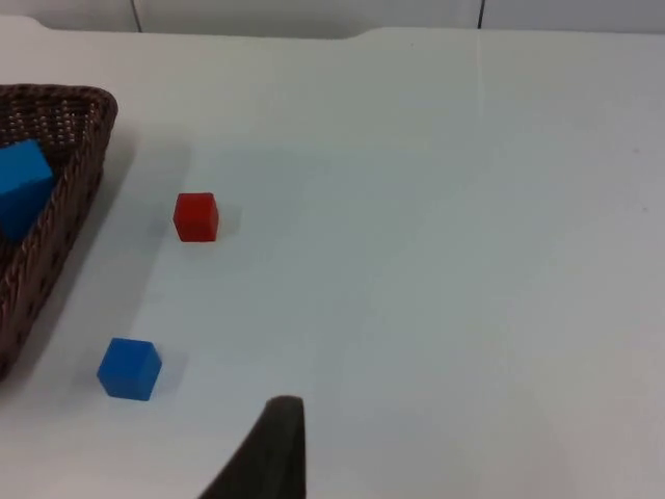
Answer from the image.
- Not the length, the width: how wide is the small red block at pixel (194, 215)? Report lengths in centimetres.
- 3.6 cm.
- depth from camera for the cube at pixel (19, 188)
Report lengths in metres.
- 0.475 m.
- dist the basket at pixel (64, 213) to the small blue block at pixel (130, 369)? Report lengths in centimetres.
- 13.2 cm.
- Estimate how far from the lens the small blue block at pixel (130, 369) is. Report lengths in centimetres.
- 41.4 cm.
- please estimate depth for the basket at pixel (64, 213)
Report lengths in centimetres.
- 46.3 cm.
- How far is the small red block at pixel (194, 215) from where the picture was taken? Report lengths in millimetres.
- 503 mm.
